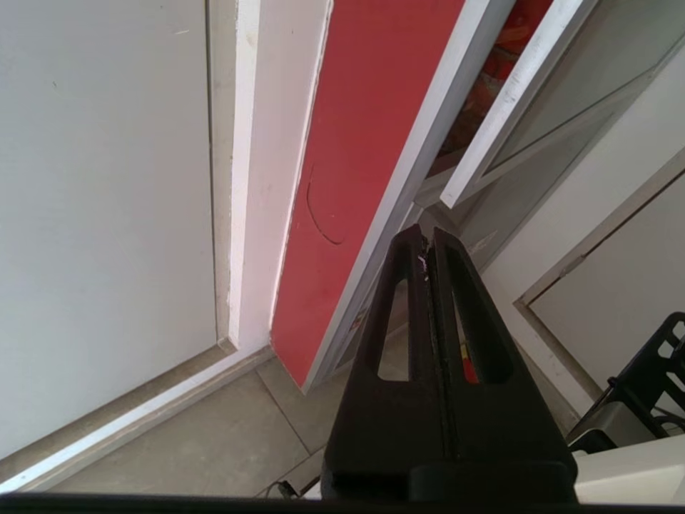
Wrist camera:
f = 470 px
Prompt: Please report how much more distance separates the camera from pixel (593, 235) than from pixel (626, 417). Give it in m.
Response: 0.574 meters

